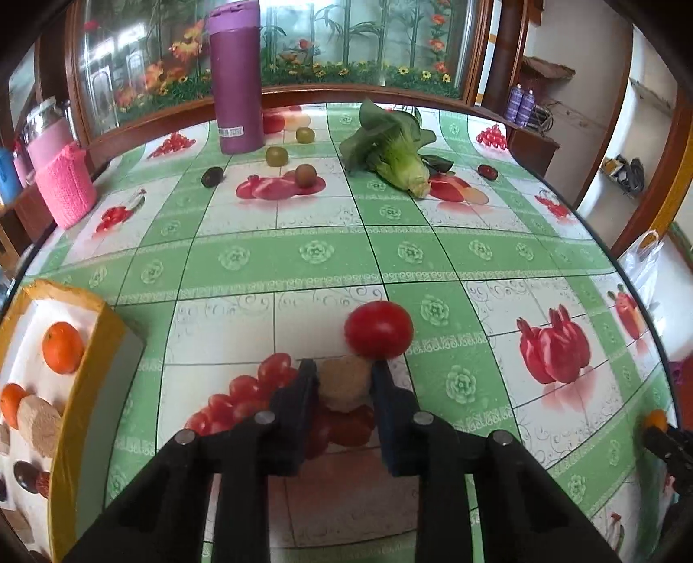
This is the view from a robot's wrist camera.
Looking at this photo, what's the depth of the tan chunk @ 345,383? No need to be exact.
Answer: 4 inches
Looking at this photo, what's the depth of the tomato @ 378,330? No need to be exact.
Answer: 5 inches
Looking at this photo, what's the depth of pixel 158,383? No need to be exact.
Answer: 5 inches
